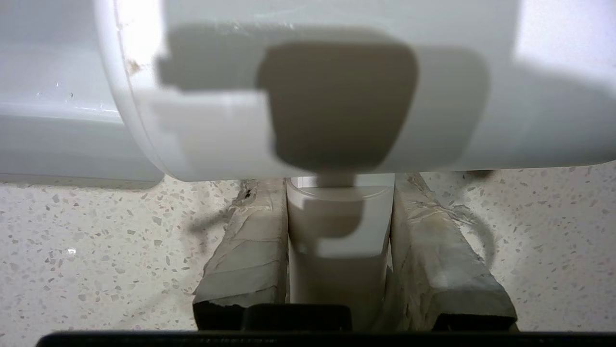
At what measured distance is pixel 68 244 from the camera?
0.613ft

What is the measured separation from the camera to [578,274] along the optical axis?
0.21 metres

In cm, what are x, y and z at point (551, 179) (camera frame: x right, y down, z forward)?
(15.2, 0.3, 19.1)

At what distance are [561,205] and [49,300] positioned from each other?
33.4 cm

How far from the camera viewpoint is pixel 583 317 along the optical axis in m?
0.23

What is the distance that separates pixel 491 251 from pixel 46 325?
0.974 ft

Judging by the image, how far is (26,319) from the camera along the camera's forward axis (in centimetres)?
19.9

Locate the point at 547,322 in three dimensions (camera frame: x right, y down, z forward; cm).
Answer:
(17.2, 10.7, 22.1)

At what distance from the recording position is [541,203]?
0.20 m

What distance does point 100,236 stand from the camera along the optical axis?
0.19 meters

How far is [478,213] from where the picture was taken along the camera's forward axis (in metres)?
0.20

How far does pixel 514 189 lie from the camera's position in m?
0.19

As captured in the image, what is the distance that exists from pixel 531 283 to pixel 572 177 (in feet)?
0.26

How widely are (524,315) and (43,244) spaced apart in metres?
0.32
